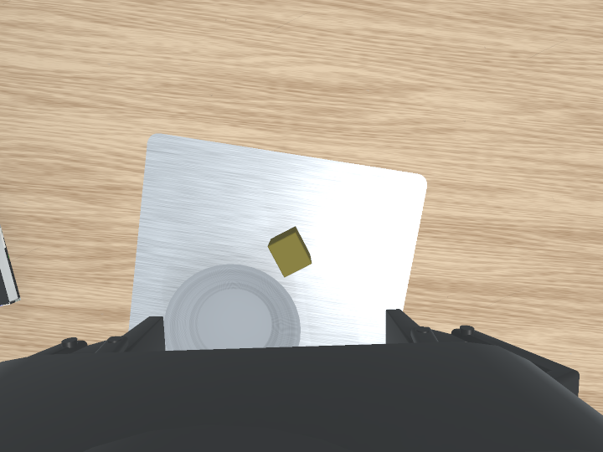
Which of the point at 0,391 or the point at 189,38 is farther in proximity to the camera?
the point at 189,38

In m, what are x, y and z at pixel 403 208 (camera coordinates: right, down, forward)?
(0.113, -0.020, 0.404)

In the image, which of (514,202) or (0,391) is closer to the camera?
(0,391)

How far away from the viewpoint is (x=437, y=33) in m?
0.382

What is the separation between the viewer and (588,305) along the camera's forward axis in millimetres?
422

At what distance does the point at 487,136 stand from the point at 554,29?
12.7cm

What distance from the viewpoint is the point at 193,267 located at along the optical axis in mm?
409

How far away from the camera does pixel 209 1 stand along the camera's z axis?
375 mm

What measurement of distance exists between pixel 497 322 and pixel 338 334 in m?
0.185

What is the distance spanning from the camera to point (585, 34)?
0.384 meters

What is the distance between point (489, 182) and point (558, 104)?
0.109m

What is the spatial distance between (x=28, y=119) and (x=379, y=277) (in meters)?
0.419

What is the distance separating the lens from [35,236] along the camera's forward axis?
0.403 m

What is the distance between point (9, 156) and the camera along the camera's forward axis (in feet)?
1.285

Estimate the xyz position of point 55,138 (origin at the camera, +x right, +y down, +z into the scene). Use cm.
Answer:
(-26.4, -9.4, 39.0)

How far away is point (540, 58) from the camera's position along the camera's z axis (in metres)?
0.387

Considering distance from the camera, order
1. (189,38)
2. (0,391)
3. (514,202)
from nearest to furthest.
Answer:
1. (0,391)
2. (189,38)
3. (514,202)
